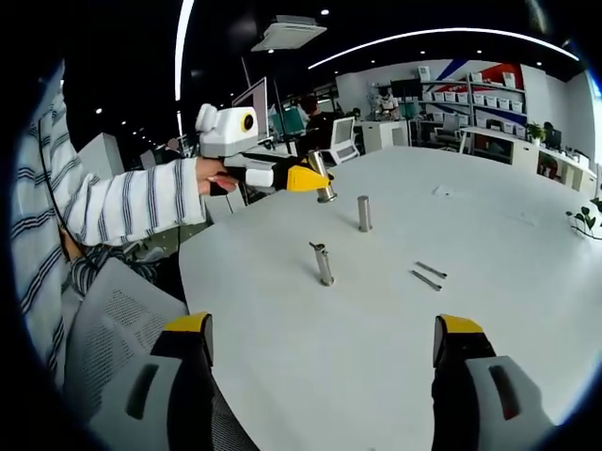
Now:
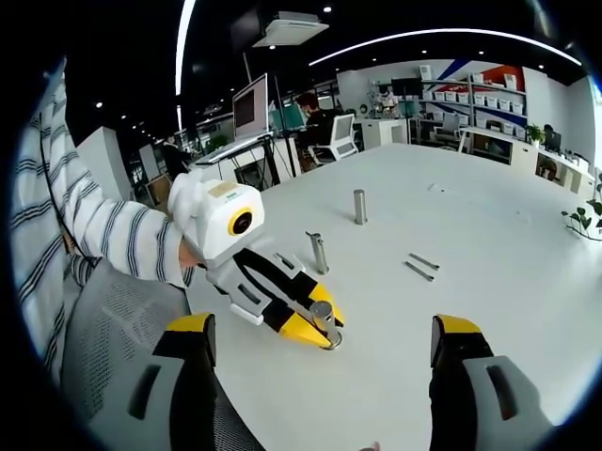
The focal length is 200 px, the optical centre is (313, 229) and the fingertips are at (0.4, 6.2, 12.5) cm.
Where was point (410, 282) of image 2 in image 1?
[416, 291]
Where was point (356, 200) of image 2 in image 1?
[360, 207]
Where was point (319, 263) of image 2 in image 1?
[323, 274]
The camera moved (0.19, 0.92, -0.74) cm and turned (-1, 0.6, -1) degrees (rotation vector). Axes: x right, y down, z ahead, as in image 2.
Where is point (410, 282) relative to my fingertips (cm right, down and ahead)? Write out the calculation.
In image 1: (416, 291)
Lens distortion: too large to triangulate
Estimated depth ≈ 23.4 cm
Right of the camera ≈ 12.7 cm
Down from the camera ≈ 6.9 cm
From the fingertips = (right, down, depth) − fingertips = (12.7, 6.9, 23.4) − (0.4, 6.2, 12.5) = (12.3, 0.7, 10.9) cm
Would closing now pinch that exact spot? no
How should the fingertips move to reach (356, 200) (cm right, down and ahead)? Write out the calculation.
In image 1: (360, 207)
Lens distortion: small
Without the rotation = (360, 207) rotated by (1, -0.6, 1) degrees = (358, 204)
Parallax in y = 204 − 200 = 4 px, too small to triangulate
Estimated depth ≈ 35.1 cm
Right of the camera ≈ 7.7 cm
Down from the camera ≈ -5.3 cm
From the fingertips = (right, down, depth) − fingertips = (7.7, -5.3, 35.1) − (0.4, 6.2, 12.5) = (7.3, -11.5, 22.6) cm
Would closing now pinch that exact spot? no
